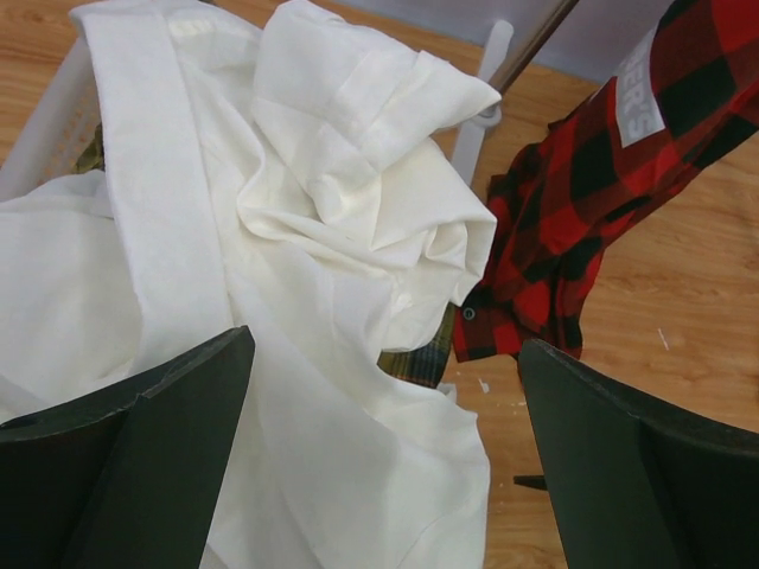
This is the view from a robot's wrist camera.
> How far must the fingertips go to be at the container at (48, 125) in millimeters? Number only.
285
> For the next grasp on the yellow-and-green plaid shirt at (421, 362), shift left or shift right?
right
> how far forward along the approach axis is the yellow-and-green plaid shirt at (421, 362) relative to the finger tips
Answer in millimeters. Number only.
62
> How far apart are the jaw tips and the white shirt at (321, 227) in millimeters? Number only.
99
